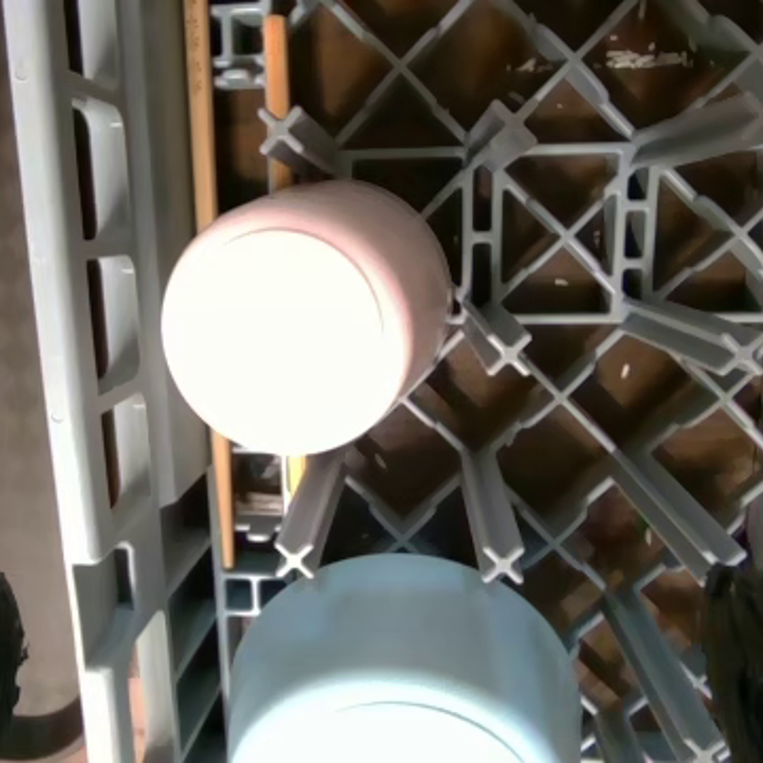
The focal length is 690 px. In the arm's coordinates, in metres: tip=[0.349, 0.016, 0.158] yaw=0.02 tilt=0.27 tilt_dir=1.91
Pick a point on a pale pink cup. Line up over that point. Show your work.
Pale pink cup: pixel (299, 314)
Going straight down, the gripper lands at: (385, 397)
Error right in the image: about -0.014 m
Error up in the image: about 0.038 m
Image right, in the arm's axes = (cos(yaw), sin(yaw)) = (cos(0.02), sin(0.02)) = (1.000, 0.020)
Image up, in the arm's axes = (-sin(yaw), cos(yaw)) = (-0.020, 1.000)
Move = error right * image right + error up * image up = -0.014 * (1.000, 0.020) + 0.038 * (-0.020, 1.000) = (-0.015, 0.038) m
Goal = tip + move = (0.349, 0.016) + (-0.015, 0.038) = (0.334, 0.054) m
Distance to move = sqrt((-0.015)^2 + 0.038^2) = 0.041 m
Already lined up (within 0.02 m)? 0.041 >= 0.02, so no
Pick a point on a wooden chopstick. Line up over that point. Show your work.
Wooden chopstick: pixel (274, 77)
Going straight down, the gripper lands at: (385, 397)
Error right in the image: about -0.036 m
Error up in the image: about 0.108 m
Image right, in the arm's axes = (cos(yaw), sin(yaw)) = (cos(0.02), sin(0.02)) = (1.000, 0.020)
Image up, in the arm's axes = (-sin(yaw), cos(yaw)) = (-0.020, 1.000)
Move = error right * image right + error up * image up = -0.036 * (1.000, 0.020) + 0.108 * (-0.020, 1.000) = (-0.038, 0.107) m
Goal = tip + move = (0.349, 0.016) + (-0.038, 0.107) = (0.311, 0.123) m
Distance to move = sqrt((-0.038)^2 + 0.107^2) = 0.114 m
Already lined up (within 0.02 m)? 0.114 >= 0.02, so no
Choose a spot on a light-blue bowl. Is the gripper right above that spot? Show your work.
Light-blue bowl: pixel (395, 658)
Going straight down, the gripper lands at: (385, 397)
Error right in the image: about 0.007 m
Error up in the image: about -0.056 m
Image right, in the arm's axes = (cos(yaw), sin(yaw)) = (cos(0.02), sin(0.02)) = (1.000, 0.020)
Image up, in the arm's axes = (-sin(yaw), cos(yaw)) = (-0.020, 1.000)
Move = error right * image right + error up * image up = 0.007 * (1.000, 0.020) + (-0.056) * (-0.020, 1.000) = (0.008, -0.056) m
Goal = tip + move = (0.349, 0.016) + (0.008, -0.056) = (0.357, -0.040) m
Distance to move = sqrt(0.008^2 + (-0.056)^2) = 0.057 m
Lined up (within 0.02 m)? 0.057 >= 0.02, so no
